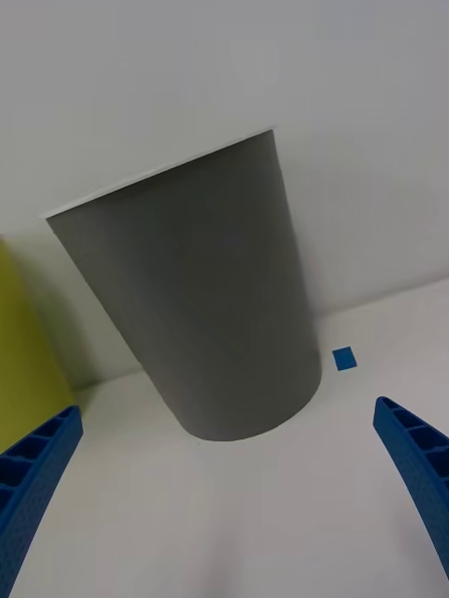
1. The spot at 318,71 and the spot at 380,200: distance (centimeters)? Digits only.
14.9
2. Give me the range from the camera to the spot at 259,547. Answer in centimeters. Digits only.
24.5
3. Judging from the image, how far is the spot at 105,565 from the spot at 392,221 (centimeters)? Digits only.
42.5
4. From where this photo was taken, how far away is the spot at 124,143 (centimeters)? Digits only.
42.2
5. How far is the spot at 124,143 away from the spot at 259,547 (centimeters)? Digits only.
39.0
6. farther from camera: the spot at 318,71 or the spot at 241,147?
spot at 318,71
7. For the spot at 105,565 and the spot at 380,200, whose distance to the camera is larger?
spot at 380,200
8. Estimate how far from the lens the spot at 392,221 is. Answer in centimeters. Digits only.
44.5
